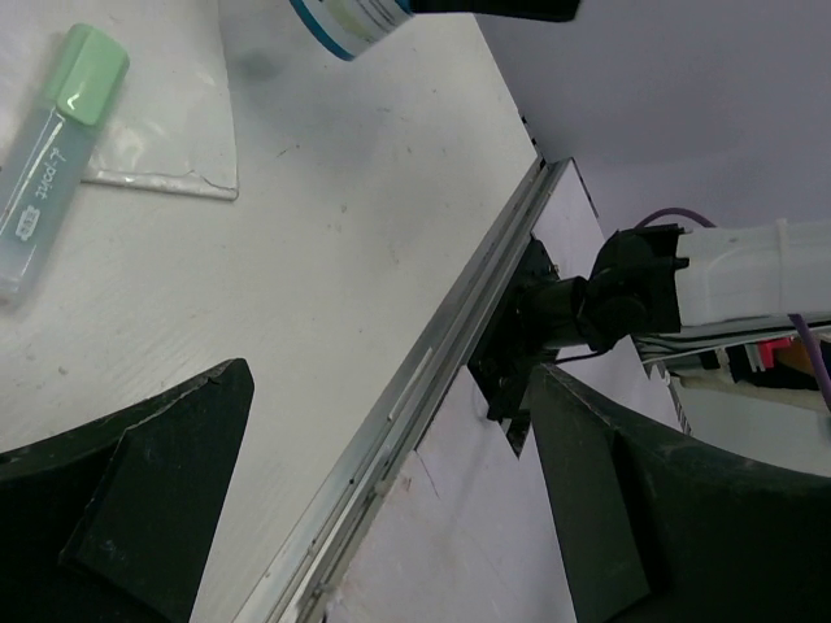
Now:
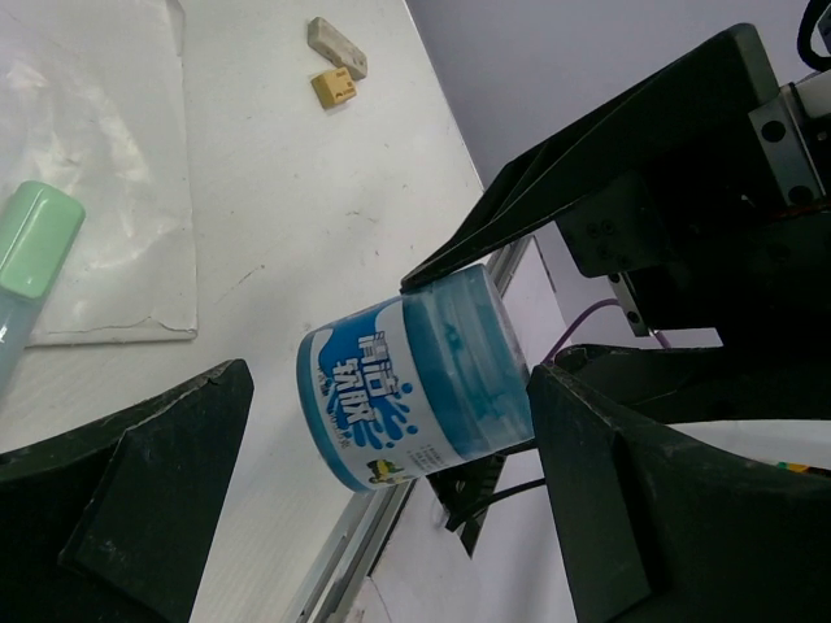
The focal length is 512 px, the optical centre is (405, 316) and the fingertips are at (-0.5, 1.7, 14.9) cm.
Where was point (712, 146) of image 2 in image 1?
out of view
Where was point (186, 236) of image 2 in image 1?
[223, 102]
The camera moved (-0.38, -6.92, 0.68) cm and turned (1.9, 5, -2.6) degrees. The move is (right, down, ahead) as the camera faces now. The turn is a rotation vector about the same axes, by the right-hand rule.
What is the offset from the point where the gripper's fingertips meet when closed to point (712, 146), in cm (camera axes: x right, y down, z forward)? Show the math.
Same point in image 1: out of view, so can't triangulate
Depth ≈ 16.1 cm
Right of the camera ≈ 9.8 cm
Down from the camera ≈ -5.4 cm
Offset = (right, down, depth) − fingertips = (9.8, -5.4, 16.1) − (-0.5, 1.7, 14.9) = (10.3, -7.1, 1.2) cm
Would the fingertips close on that exact spot? no
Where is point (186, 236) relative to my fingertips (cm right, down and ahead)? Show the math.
Same point in image 1: (223, 102)
Lens distortion: small
With the camera's turn undone = (223, 102) rotated by (-1.9, -5, 2.6) degrees = (184, 105)
Shift in y = 105 − 236 = -131 px
Pixels from centre = 105 − 316 = -211 px
Depth = (focal length × move down − pixels from centre × move ahead) / shift = (512 × (-6.92) − (-211) × 0.68) / (-131) = (-3543.04 − (-143.48)) / (-131) = -3399.56 / (-131) = 26.0 cm
Right of the camera = (x − centre x) × depth / focal length = (186 − 405) × 26.0 / 512 = -11.1 cm
Down from the camera = (y − centre y) × depth / focal length = (236 − 316) × 26.0 / 512 = -4.1 cm
Offset = (right, down, depth) − fingertips = (-11.1, -4.1, 26.0) − (-0.5, 1.7, 14.9) = (-10.6, -5.8, 11.1) cm
Would the fingertips close on that exact spot? no
